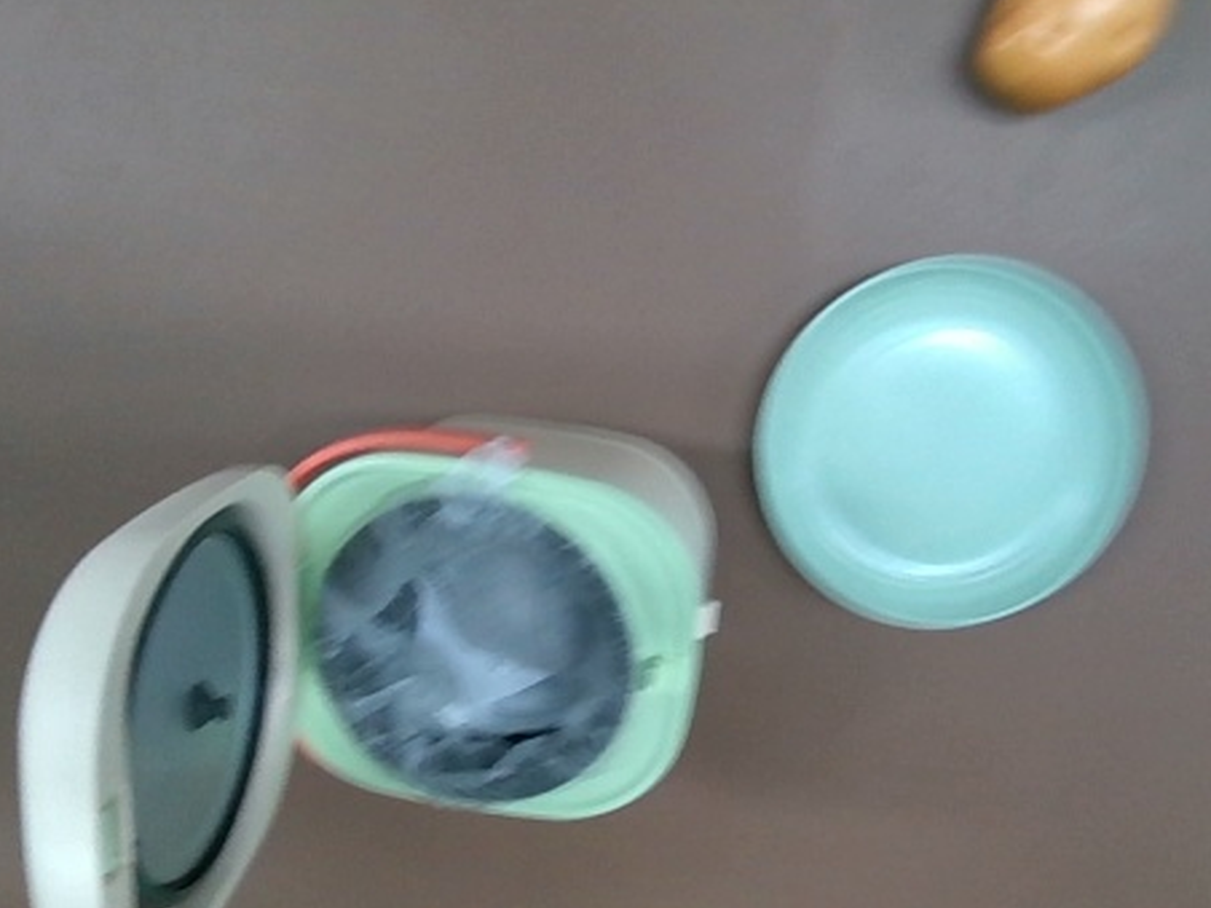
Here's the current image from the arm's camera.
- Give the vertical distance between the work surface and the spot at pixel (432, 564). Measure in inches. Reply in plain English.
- Relative to the work surface, the height of the spot at pixel (432, 564) is 7.1 inches.
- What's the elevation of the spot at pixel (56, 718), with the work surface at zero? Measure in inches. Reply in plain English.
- Measured up from the work surface, the spot at pixel (56, 718) is at 12.7 inches.
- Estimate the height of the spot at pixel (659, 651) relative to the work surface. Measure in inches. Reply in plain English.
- The spot at pixel (659, 651) is 7.0 inches above the work surface.
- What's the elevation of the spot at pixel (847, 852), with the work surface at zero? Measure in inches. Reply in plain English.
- The spot at pixel (847, 852) is 0.0 inches above the work surface.
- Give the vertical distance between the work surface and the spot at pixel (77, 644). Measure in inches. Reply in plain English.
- The spot at pixel (77, 644) is 12.3 inches above the work surface.
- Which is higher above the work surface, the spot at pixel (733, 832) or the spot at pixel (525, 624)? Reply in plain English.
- The one that's higher is the spot at pixel (525, 624).
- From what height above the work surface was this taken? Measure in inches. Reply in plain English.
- The lens's height over the work surface is 22.7 inches.
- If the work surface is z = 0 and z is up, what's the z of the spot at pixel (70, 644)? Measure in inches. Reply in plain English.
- Relative to the work surface, the height of the spot at pixel (70, 644) is 12.3 inches.
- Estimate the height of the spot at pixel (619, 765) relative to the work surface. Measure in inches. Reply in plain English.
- Relative to the work surface, the height of the spot at pixel (619, 765) is 7.1 inches.
